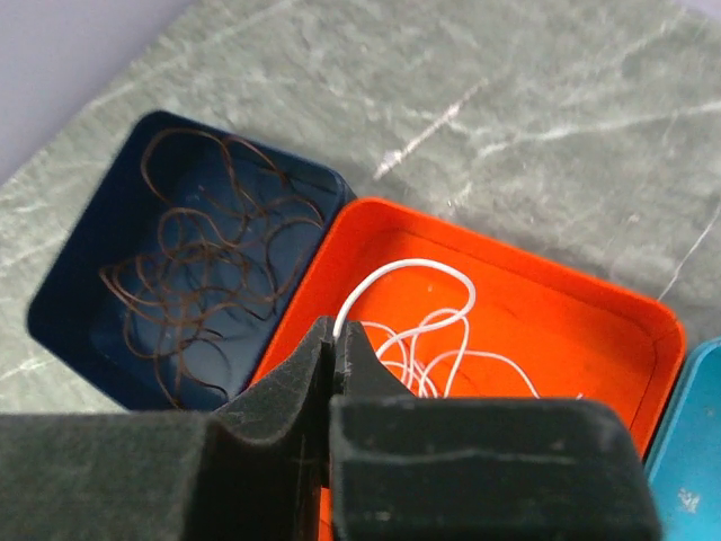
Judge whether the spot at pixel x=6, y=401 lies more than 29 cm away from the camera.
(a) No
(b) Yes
b
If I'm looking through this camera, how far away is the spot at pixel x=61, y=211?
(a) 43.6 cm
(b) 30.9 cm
a
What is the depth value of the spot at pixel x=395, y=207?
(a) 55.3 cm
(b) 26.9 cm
b
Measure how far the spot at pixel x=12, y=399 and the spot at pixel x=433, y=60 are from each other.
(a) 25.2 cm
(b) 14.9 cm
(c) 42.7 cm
c
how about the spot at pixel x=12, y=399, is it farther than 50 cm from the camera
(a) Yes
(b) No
b
